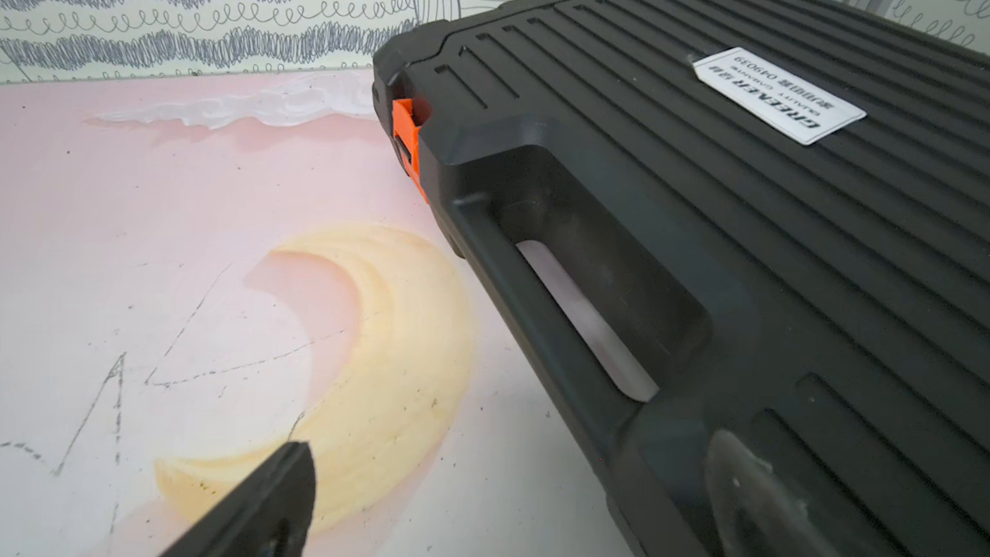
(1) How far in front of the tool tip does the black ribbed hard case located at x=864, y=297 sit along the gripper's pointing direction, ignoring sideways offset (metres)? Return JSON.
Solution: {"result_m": 0.043}
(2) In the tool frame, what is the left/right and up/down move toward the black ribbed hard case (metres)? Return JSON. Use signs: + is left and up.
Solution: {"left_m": -0.106, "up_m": 0.011}
